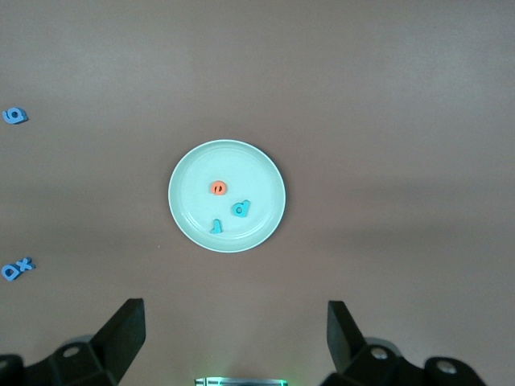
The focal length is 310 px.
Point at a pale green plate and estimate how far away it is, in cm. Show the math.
Location: (235, 162)
Endpoints: (168, 196), (285, 196)
Size in pixels = 285 - 168 = 117 px
Physical size ~ 19.9 cm
Depth = focal length * physical size / size in pixels = 310 * 19.9 / 117 = 52.7 cm
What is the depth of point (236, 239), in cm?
56.2
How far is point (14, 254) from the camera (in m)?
0.598
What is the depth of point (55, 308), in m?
0.624
